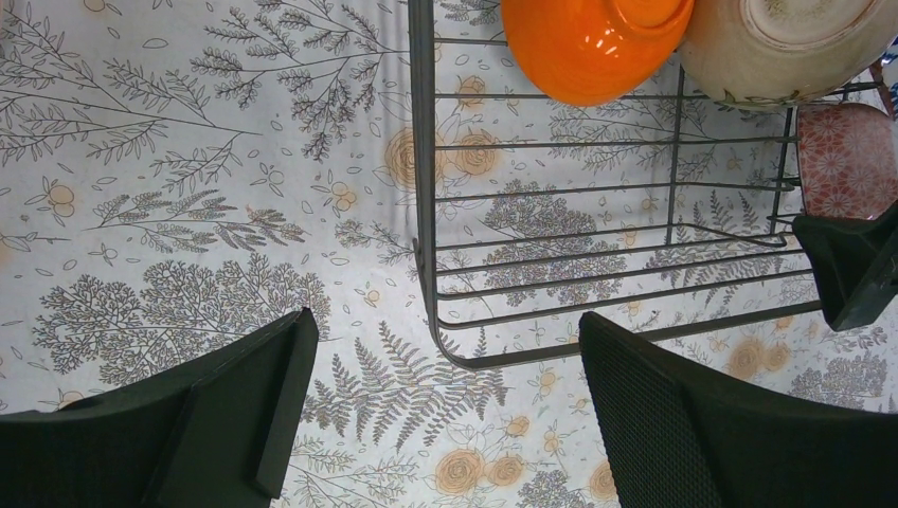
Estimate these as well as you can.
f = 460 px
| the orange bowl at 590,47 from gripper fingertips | 17.7 centimetres |
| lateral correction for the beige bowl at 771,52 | Right |
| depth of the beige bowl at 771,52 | 23.6 centimetres |
